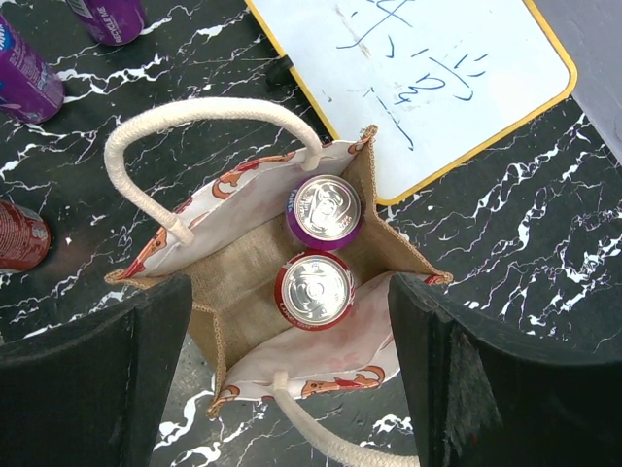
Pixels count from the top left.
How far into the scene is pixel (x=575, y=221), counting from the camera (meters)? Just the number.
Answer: 0.470
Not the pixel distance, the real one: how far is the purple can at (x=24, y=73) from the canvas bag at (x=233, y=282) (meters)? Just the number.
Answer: 0.263
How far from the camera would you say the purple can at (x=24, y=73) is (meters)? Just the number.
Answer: 0.330
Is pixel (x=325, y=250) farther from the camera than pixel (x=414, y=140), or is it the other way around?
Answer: pixel (x=414, y=140)
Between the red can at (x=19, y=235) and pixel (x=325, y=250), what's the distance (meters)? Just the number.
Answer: 0.262
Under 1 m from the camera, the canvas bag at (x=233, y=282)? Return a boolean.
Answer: true
